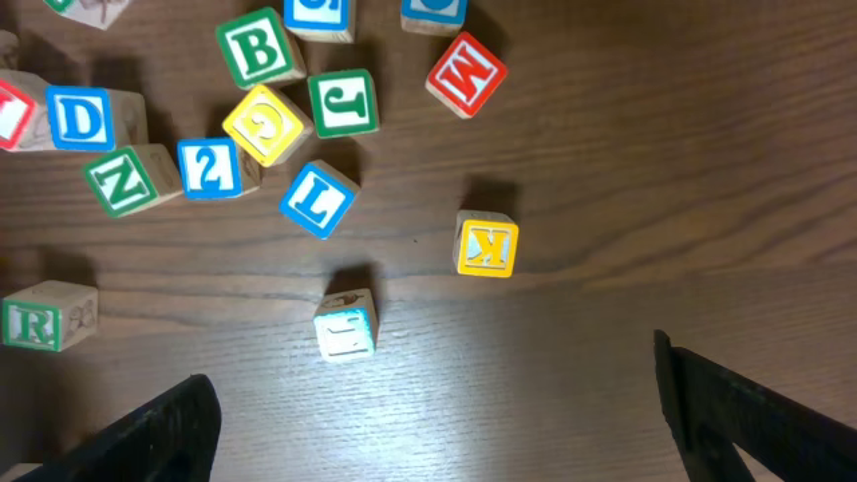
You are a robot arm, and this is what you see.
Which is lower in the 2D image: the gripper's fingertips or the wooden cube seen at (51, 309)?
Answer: The gripper's fingertips
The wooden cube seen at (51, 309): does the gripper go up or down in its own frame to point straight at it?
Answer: Down
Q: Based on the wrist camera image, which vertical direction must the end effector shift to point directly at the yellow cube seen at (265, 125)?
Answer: Up
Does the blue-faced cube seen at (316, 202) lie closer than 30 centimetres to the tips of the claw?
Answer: Yes
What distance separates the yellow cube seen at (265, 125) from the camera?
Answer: Approx. 21.6 centimetres
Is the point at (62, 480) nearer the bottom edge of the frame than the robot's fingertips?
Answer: Yes
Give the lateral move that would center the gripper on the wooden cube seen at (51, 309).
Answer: Left 20.4 centimetres
